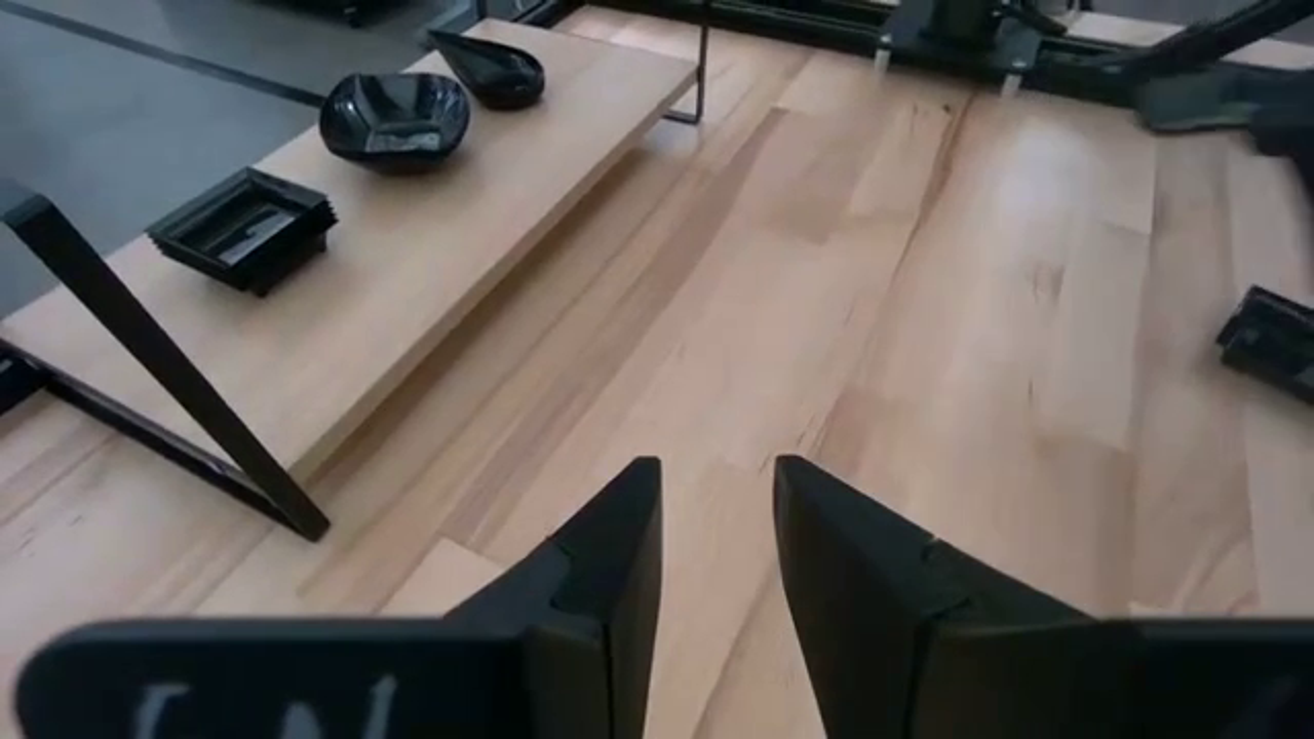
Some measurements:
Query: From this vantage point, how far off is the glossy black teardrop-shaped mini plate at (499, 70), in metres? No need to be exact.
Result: Around 0.44 m
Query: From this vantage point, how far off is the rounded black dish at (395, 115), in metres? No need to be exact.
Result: Around 0.40 m
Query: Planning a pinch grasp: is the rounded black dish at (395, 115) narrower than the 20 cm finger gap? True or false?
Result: True
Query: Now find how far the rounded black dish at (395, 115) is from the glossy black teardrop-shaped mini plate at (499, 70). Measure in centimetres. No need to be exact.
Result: Around 8 cm
